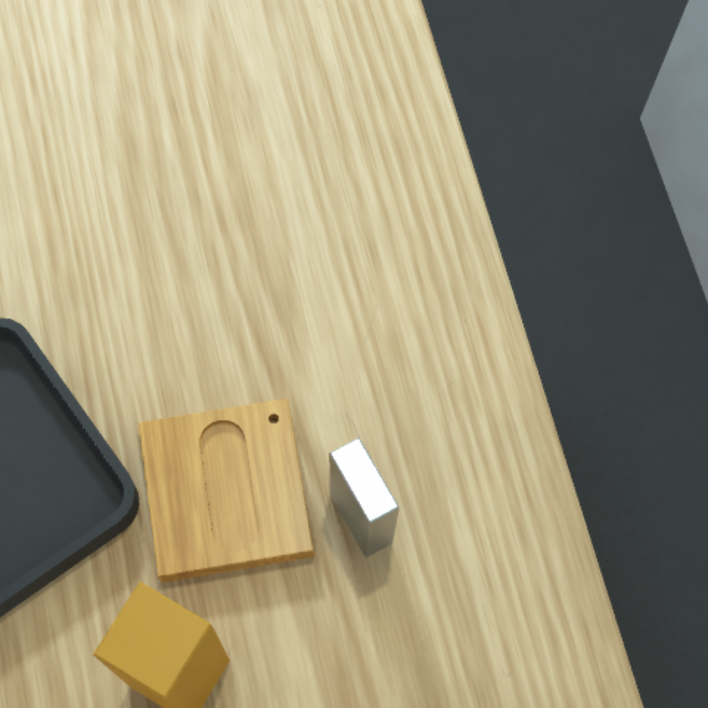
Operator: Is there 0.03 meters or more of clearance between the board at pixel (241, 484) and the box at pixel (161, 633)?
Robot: No
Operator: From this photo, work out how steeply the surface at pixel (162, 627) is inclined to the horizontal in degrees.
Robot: 0°
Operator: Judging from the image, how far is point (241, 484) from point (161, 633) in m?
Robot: 0.12 meters
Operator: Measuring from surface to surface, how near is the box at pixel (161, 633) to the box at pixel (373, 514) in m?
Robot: 0.07 meters
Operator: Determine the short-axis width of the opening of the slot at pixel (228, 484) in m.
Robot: 0.02 meters
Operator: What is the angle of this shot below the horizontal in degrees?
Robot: 69°
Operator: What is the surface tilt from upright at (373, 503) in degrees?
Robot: 90°
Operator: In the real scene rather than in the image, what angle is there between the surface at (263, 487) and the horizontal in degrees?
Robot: 0°
